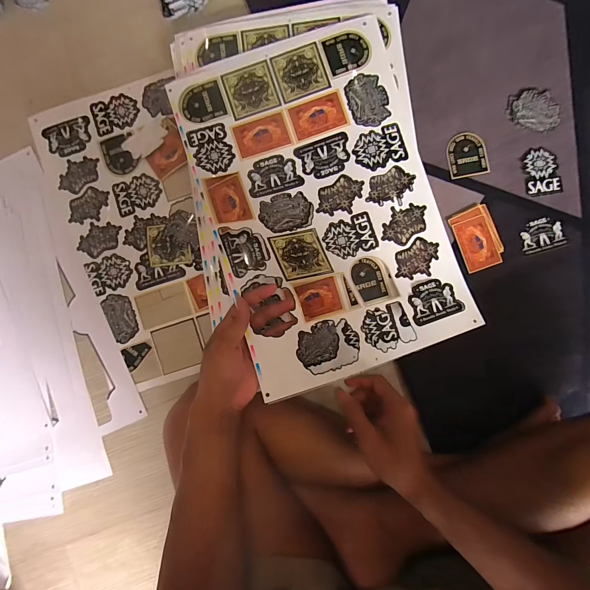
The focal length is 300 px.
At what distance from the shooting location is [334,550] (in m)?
0.367

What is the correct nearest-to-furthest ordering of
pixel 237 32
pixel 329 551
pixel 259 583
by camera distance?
pixel 259 583 < pixel 329 551 < pixel 237 32

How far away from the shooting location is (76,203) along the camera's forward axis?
1.596 ft

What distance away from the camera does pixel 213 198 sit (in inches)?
17.35

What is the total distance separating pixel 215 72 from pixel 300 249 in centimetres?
29.7

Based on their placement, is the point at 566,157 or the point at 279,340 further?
the point at 566,157

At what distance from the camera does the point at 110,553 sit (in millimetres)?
477

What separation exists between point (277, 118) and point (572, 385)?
1.956ft

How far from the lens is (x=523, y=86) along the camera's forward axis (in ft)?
1.545

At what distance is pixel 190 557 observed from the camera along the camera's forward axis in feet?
0.970

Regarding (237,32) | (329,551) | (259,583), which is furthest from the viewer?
(237,32)

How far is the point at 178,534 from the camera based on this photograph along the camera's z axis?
30.3 cm

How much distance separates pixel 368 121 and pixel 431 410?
472 mm

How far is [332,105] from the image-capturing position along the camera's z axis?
440 mm

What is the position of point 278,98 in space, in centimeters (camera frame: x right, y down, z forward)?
(-2.4, -29.1, 44.5)

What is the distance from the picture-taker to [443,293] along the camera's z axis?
42.8 centimetres

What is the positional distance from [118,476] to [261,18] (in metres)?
0.743

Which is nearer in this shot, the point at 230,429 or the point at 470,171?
the point at 230,429

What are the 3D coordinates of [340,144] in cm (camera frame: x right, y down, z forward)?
(6.6, -22.0, 44.0)

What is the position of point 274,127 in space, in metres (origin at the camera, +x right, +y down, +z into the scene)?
(-0.030, -0.247, 0.443)

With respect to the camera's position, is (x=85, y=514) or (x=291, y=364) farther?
(x=85, y=514)

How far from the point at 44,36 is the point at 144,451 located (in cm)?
70.2

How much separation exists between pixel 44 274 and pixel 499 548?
2.248 ft
